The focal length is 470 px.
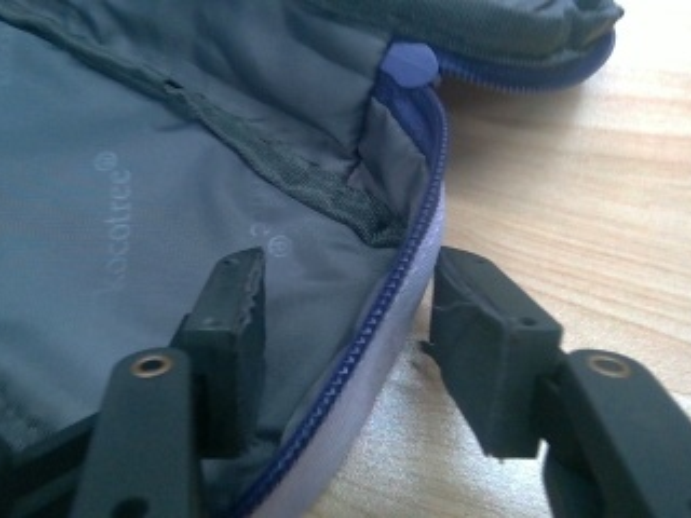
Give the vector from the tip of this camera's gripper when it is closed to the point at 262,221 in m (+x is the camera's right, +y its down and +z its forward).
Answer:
(-0.021, -0.016, 0.005)

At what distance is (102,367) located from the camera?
9.5 cm

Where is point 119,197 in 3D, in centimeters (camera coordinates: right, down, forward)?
(-6.3, -1.7, 12.6)

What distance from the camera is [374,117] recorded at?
4.66 inches

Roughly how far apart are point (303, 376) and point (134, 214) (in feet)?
0.21

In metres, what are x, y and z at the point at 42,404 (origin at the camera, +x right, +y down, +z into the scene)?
(-0.063, 0.030, 0.092)

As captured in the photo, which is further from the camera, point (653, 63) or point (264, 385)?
point (653, 63)

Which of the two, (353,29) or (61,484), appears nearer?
(61,484)

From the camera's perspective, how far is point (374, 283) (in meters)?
0.10

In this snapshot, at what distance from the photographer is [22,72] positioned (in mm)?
156

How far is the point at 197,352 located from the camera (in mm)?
68

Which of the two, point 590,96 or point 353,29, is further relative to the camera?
point 590,96

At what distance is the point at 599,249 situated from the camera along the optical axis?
132 mm

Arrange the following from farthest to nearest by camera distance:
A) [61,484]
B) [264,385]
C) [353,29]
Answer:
[353,29]
[264,385]
[61,484]

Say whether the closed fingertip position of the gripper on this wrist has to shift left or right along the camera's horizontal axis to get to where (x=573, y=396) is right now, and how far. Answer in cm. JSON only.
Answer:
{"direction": "right", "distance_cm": 3.0}

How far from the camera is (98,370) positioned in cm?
9.4

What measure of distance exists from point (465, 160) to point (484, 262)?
0.209 feet

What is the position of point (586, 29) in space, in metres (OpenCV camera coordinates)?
(0.055, -0.053, 0.112)

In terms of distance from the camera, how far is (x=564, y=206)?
0.14 meters

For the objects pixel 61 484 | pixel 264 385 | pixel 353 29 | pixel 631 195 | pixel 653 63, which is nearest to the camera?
pixel 61 484

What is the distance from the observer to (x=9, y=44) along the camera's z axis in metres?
0.16

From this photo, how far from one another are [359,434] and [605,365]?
59mm

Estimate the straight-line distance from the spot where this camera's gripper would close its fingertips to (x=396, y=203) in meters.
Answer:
0.02

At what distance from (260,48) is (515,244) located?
9.4 cm

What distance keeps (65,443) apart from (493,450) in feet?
0.21

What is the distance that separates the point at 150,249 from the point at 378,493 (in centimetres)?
7.9

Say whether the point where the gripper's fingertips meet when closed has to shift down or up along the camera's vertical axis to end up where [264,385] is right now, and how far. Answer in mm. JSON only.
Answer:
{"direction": "down", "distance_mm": 19}
